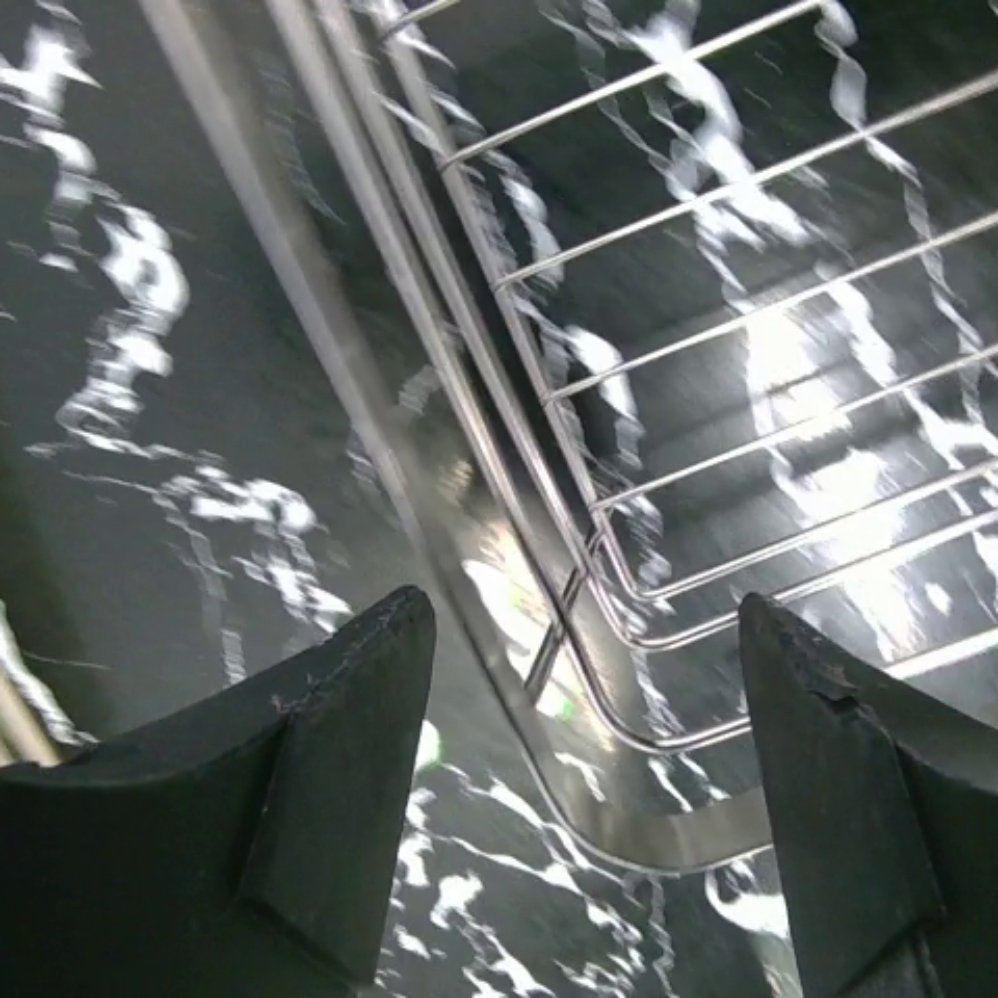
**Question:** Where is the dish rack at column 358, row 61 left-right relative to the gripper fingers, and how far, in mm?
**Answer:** Left: 60 millimetres

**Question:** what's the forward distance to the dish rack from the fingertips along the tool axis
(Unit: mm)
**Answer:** 136 millimetres

